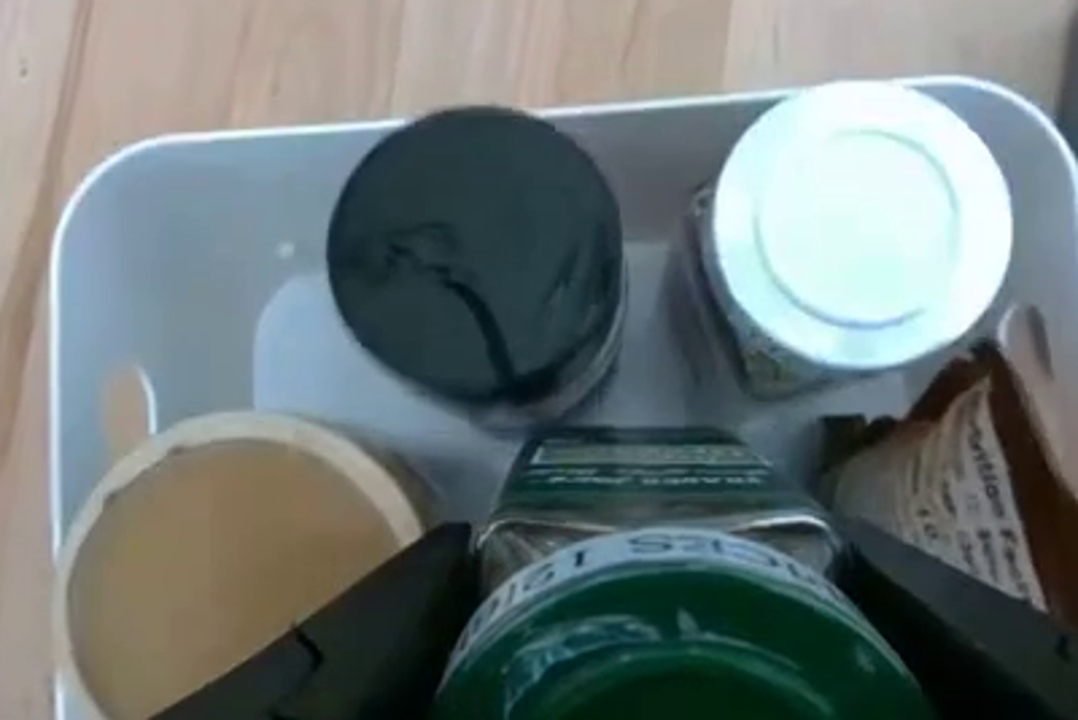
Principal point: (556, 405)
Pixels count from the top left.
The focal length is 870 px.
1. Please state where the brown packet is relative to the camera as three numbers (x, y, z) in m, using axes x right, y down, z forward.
(0.067, 0.015, 0.137)
